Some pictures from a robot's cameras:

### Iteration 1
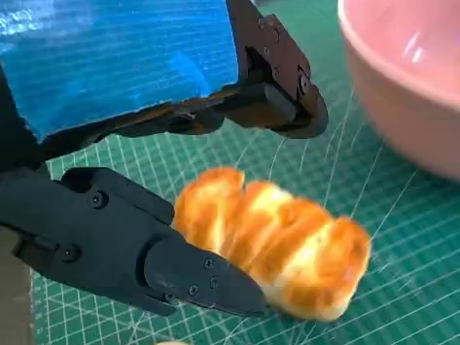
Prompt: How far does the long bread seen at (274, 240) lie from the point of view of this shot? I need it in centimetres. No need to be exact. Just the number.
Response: 19


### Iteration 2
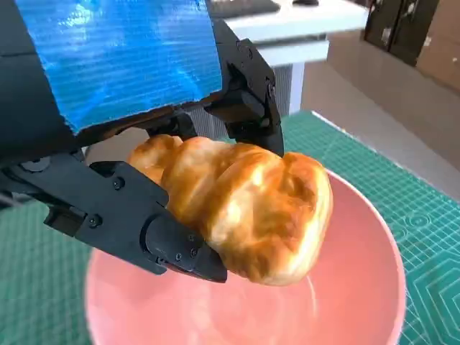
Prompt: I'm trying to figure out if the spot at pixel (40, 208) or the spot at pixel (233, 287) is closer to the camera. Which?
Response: spot at pixel (233, 287)

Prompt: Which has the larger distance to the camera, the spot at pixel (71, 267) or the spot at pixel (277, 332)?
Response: spot at pixel (71, 267)


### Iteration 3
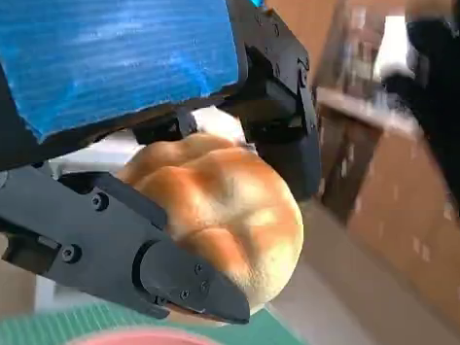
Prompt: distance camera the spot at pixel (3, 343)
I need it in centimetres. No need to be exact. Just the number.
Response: 38

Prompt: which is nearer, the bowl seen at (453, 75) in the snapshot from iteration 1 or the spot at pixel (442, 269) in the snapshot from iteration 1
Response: spot at pixel (442, 269) in the snapshot from iteration 1

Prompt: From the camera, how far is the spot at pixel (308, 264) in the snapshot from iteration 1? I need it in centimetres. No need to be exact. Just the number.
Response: 18

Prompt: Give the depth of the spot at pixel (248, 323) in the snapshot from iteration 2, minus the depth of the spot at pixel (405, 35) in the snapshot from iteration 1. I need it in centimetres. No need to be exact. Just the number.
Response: -7

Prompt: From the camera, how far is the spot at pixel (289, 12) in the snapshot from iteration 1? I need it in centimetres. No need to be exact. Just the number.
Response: 42

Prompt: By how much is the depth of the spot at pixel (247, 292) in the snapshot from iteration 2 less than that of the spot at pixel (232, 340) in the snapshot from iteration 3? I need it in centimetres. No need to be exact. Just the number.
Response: 21

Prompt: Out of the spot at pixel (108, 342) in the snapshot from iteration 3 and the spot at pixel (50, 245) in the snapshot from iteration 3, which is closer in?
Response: spot at pixel (50, 245) in the snapshot from iteration 3

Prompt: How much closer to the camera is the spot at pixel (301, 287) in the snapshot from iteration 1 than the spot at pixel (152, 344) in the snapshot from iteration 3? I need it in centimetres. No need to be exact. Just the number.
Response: 13

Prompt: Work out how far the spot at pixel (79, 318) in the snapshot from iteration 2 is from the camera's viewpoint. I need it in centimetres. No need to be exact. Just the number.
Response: 25

